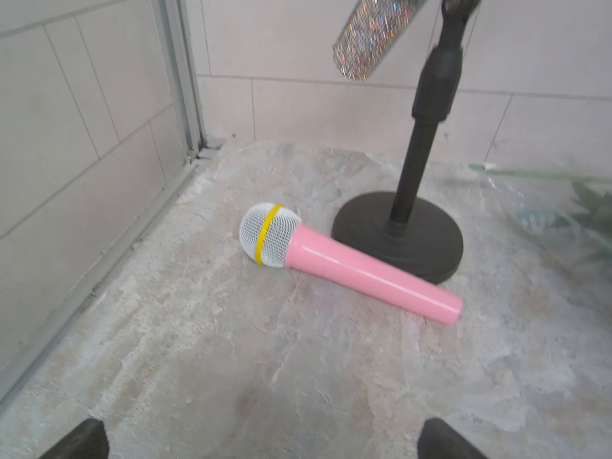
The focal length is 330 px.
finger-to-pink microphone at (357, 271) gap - 7 inches
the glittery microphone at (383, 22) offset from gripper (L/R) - right: 3 inches
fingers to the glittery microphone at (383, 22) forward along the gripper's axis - 8 inches
